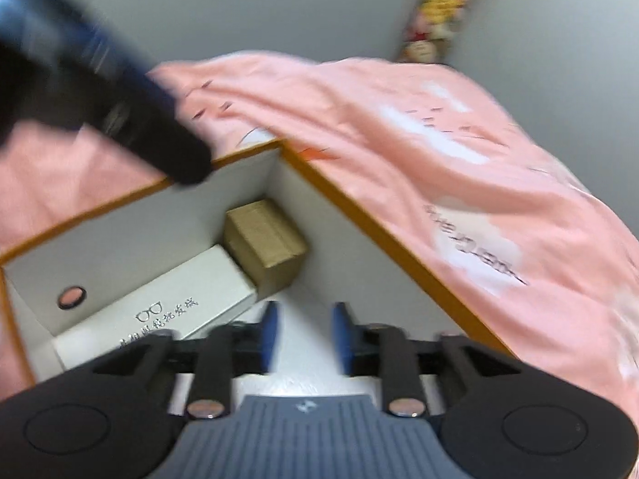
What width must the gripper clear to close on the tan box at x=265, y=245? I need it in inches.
2.3 in
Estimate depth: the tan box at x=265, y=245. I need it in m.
0.263 m
